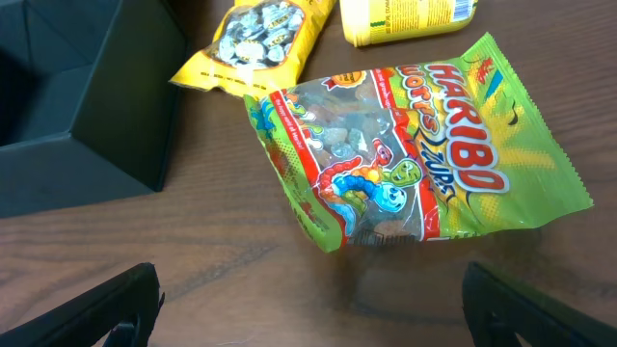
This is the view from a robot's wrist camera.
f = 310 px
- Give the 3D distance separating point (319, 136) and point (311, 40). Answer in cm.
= 11
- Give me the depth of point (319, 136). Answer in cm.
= 19
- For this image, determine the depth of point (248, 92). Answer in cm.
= 24
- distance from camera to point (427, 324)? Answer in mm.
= 157
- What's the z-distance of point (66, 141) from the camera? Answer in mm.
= 173
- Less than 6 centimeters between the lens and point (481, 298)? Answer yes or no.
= No.
